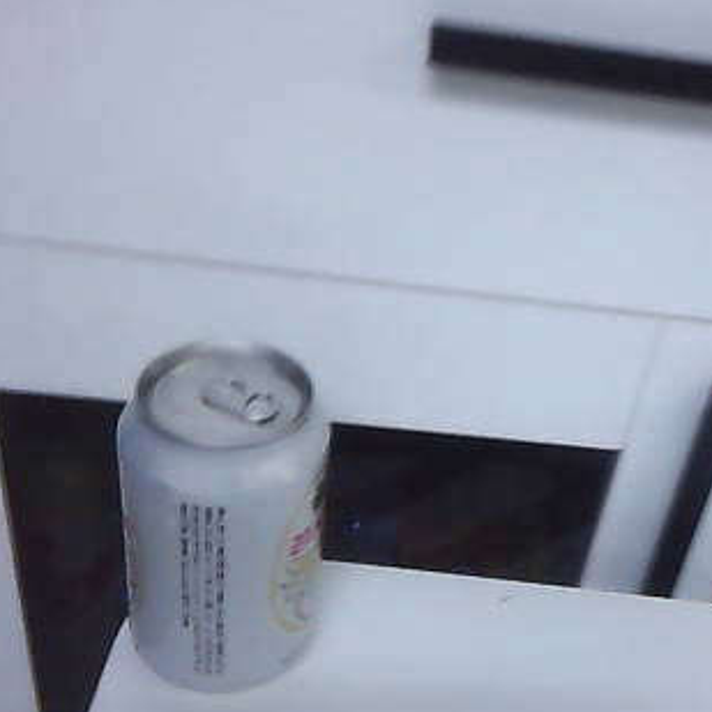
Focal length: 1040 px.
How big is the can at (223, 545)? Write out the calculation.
True span ≈ 12.2 cm
Edge pixels: (223, 344), (223, 690)
Span in pixels = 690 - 344 = 346 px
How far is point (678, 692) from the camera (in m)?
0.400
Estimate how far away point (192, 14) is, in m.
0.318
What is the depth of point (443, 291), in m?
0.385
